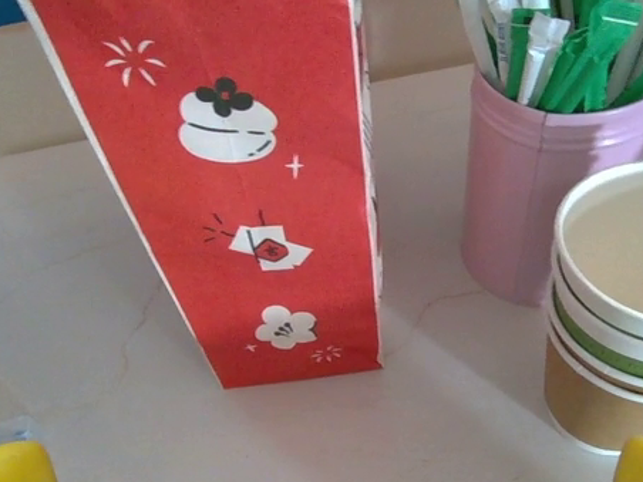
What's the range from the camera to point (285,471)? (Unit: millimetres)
About 328mm.
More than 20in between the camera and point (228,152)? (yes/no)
no
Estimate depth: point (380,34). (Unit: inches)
It's 22.4in away.
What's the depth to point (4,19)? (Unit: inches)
It's roughly 20.3in from the lens.
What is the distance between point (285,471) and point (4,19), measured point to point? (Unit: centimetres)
47.2cm
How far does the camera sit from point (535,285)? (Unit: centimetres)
36.4cm or so.
